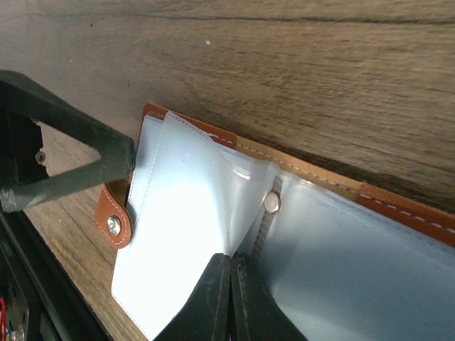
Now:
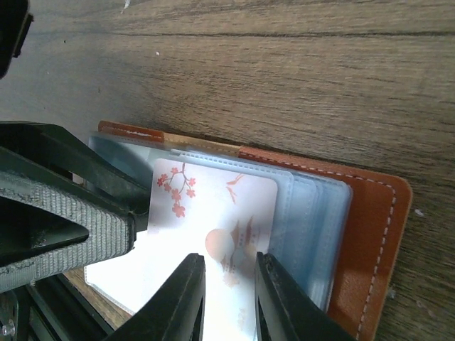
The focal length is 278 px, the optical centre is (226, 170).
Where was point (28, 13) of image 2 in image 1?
moved
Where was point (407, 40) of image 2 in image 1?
out of view
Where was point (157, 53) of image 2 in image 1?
[207, 42]
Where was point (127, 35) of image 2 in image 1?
[168, 18]
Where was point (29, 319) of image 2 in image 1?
[39, 327]
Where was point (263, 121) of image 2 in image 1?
[367, 145]
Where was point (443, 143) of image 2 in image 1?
out of view
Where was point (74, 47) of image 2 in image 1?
[101, 32]
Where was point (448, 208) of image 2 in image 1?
out of view
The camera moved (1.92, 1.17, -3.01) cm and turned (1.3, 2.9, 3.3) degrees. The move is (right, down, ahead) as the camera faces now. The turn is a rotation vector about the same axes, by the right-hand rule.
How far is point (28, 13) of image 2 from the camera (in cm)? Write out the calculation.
In image 1: it moved, so can't triangulate
Depth by eye ≈ 12.5 cm
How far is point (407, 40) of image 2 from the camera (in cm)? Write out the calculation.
In image 1: out of view, so can't triangulate
Depth by eye ≈ 7.7 cm
